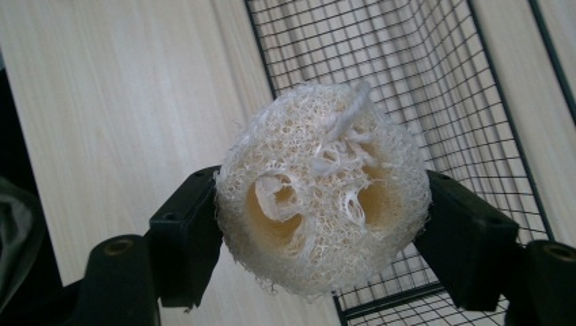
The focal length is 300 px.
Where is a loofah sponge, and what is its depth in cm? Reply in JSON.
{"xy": [322, 189], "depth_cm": 6.9}
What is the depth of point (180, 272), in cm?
6.8
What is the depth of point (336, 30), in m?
0.278
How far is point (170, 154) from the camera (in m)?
0.278
